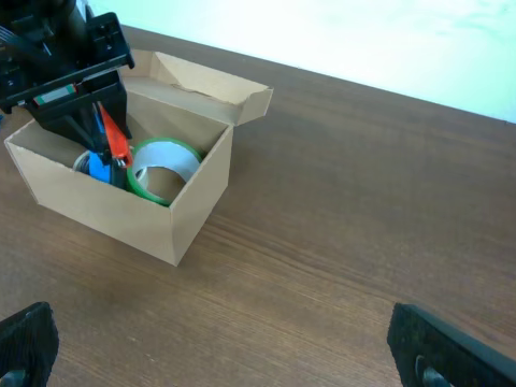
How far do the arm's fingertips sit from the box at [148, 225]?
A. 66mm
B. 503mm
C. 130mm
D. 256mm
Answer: D. 256mm
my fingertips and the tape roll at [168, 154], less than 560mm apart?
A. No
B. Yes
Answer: B. Yes
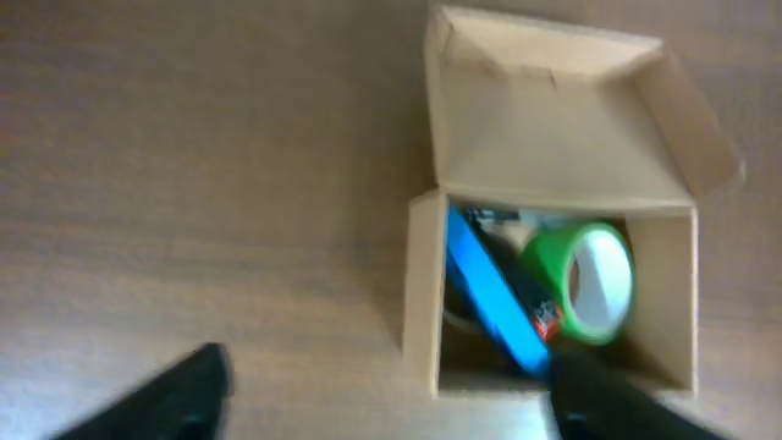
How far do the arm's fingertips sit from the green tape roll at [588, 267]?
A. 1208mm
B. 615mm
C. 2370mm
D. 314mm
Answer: D. 314mm
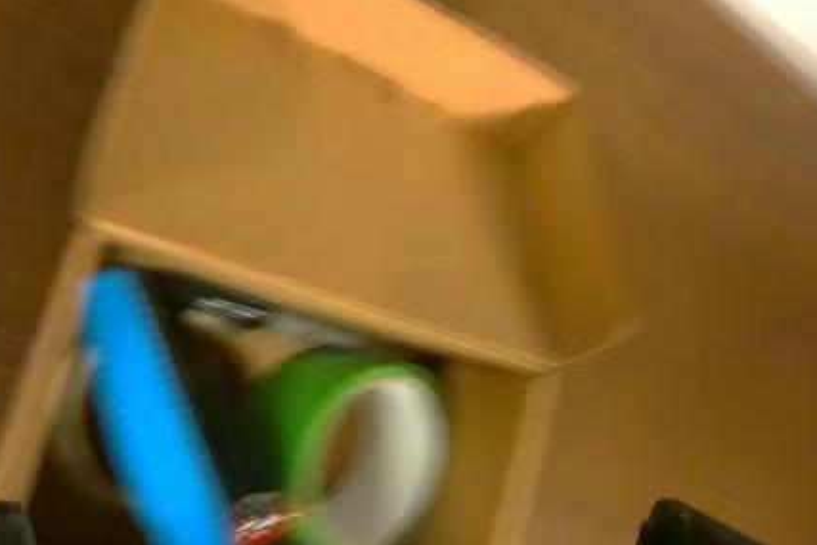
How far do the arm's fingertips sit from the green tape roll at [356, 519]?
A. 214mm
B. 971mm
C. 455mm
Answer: A. 214mm
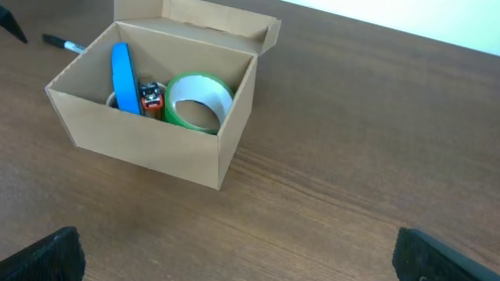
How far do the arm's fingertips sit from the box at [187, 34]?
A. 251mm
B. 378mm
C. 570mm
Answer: B. 378mm
